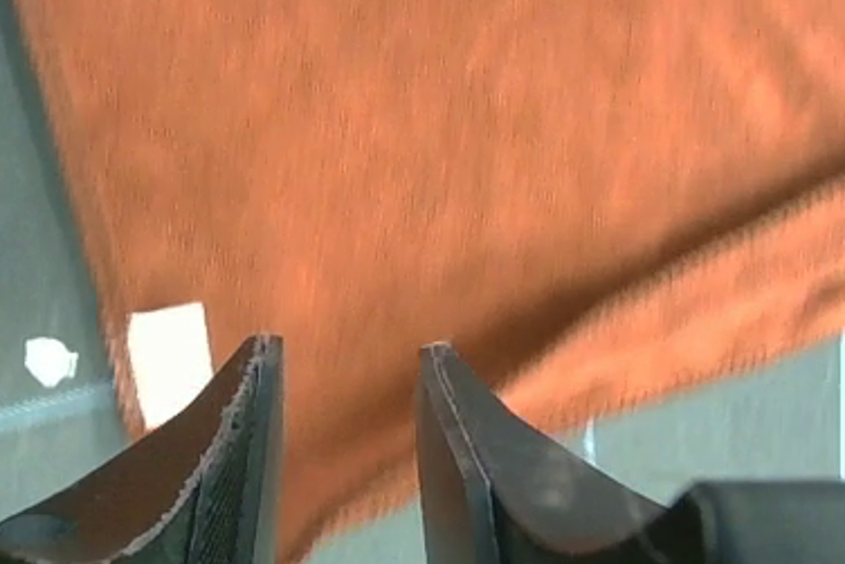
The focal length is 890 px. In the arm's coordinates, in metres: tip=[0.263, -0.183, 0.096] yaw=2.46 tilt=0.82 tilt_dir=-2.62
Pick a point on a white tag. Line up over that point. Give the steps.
White tag: at (169, 349)
Spot straight below the gripper: (235, 291)
Error right in the image ~ -0.018 m
Error up in the image ~ -0.013 m
Image right, in the arm's axes = (cos(yaw), sin(yaw)) = (cos(2.46), sin(2.46)) = (-0.777, 0.630)
Image up, in the arm's axes = (-sin(yaw), cos(yaw)) = (-0.630, -0.777)
Move = error right * image right + error up * image up = -0.018 * (-0.777, 0.630) + (-0.013) * (-0.630, -0.777) = (0.022, -0.001) m
Goal = tip + move = (0.263, -0.183) + (0.022, -0.001) = (0.285, -0.184) m
Distance to move = sqrt(0.022**2 + (-0.001)**2) = 0.022 m
Lined up to begin with (within 0.02 m)? 0.022 >= 0.02, so no
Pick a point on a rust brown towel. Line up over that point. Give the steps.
Rust brown towel: at (524, 39)
Spot straight below the gripper: (235, 291)
Error right in the image ~ 0.082 m
Error up in the image ~ 0.067 m
Image right, in the arm's axes = (cos(yaw), sin(yaw)) = (cos(2.46), sin(2.46)) = (-0.777, 0.630)
Image up, in the arm's axes = (-sin(yaw), cos(yaw)) = (-0.630, -0.777)
Move = error right * image right + error up * image up = 0.082 * (-0.777, 0.630) + 0.067 * (-0.630, -0.777) = (-0.106, 0.000) m
Goal = tip + move = (0.263, -0.183) + (-0.106, 0.000) = (0.157, -0.183) m
Distance to move = sqrt((-0.106)**2 + 0.000**2) = 0.106 m
Lined up to begin with (within 0.02 m)? 0.106 >= 0.02, so no
